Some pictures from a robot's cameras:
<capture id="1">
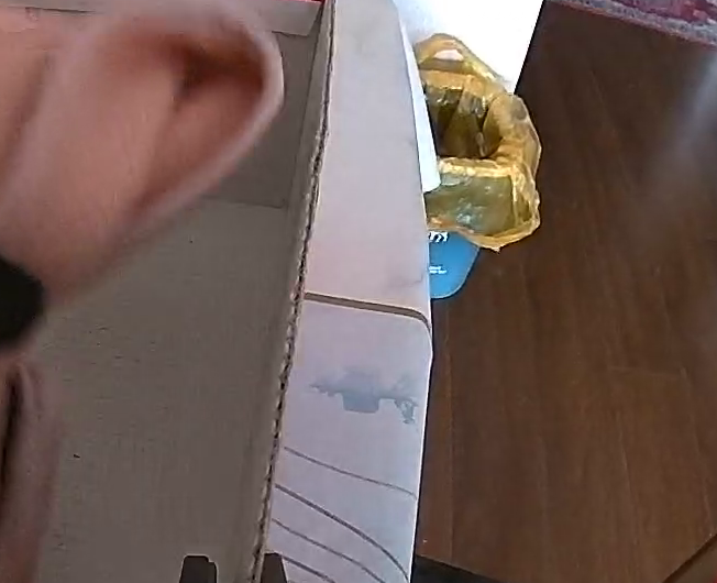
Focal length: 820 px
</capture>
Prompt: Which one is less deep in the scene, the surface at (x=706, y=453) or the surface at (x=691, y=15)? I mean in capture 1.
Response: surface at (x=706, y=453)

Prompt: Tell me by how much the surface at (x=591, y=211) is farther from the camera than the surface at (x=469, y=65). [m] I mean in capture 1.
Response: 0.32

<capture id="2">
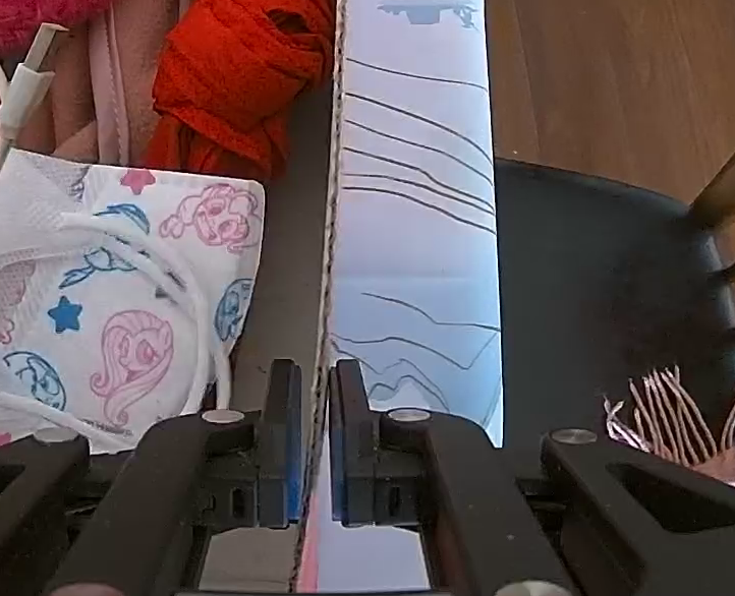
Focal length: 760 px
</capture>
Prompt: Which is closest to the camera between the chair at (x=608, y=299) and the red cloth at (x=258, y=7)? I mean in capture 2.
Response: red cloth

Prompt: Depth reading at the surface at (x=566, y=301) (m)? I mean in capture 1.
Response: 1.39

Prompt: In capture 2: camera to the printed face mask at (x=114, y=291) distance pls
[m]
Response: 0.17

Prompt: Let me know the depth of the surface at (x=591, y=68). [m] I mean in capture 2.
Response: 1.10

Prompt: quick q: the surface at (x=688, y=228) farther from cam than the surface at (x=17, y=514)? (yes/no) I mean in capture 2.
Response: Yes

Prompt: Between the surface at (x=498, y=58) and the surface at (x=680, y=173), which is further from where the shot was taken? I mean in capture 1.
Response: surface at (x=680, y=173)

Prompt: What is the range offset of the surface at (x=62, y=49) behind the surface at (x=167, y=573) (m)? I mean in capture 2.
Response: 0.15

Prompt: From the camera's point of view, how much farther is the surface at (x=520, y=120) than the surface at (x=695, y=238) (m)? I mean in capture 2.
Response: 0.48

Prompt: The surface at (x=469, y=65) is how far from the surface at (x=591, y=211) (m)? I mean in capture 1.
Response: 0.47

